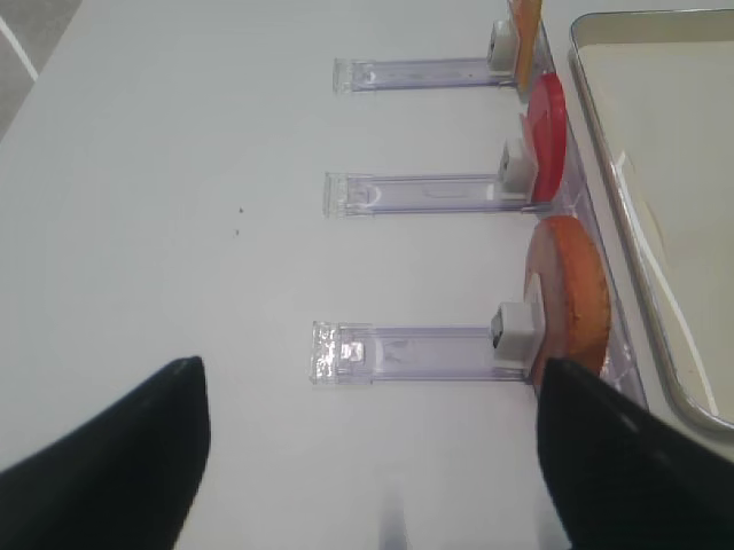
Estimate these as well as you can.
From where this photo was taken, how far away is point [352, 61] (mm)? Number only.
Answer: 490
Which is farther out, point [383, 182] or point [352, 529]?
Answer: point [383, 182]
nearer the camera? point [192, 476] or point [447, 127]
Answer: point [192, 476]
how much further is point [192, 256] than point [234, 468] from the cam
Answer in mm. Number only.
Answer: 91
What's the 3D distance point [192, 476] to point [352, 529] (mm)? Number only.
Answer: 176
